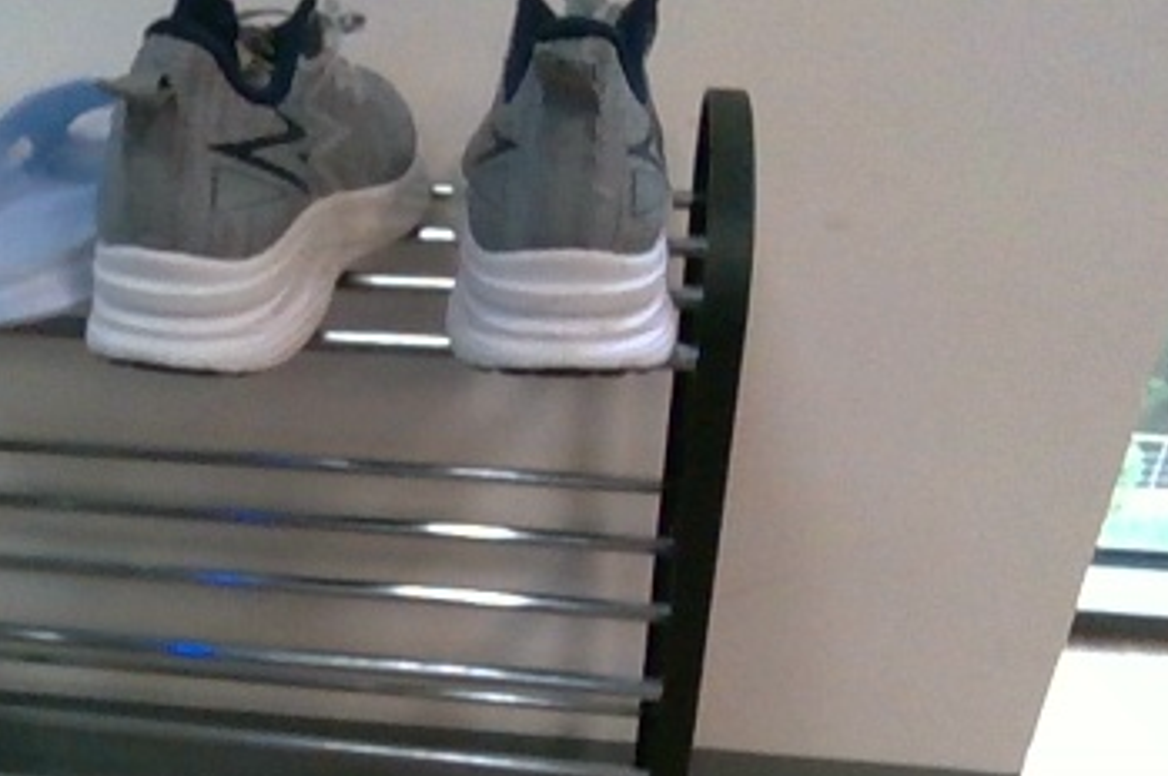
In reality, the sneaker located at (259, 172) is 133 millimeters wide.
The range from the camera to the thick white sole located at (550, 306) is 476 millimeters.
